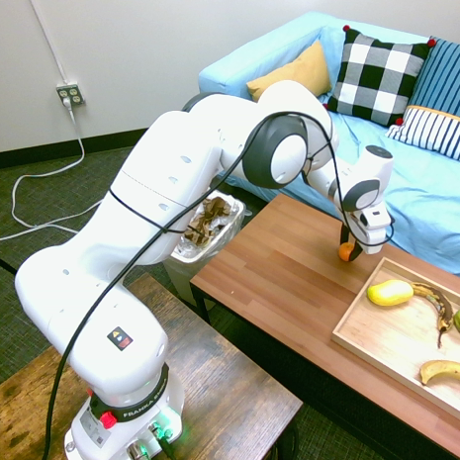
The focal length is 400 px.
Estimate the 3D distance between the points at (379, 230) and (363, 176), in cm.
17.0
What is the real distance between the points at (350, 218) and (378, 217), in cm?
11.0
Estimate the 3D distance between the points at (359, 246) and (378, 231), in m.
0.101
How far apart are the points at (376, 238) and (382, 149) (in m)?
0.222
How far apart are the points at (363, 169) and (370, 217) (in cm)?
13.8
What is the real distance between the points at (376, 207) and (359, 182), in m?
0.141
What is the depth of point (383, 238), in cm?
101.2
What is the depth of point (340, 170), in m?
0.917
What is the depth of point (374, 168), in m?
0.910
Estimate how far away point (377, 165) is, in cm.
91.1
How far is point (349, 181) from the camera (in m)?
0.895
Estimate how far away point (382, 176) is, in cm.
93.2
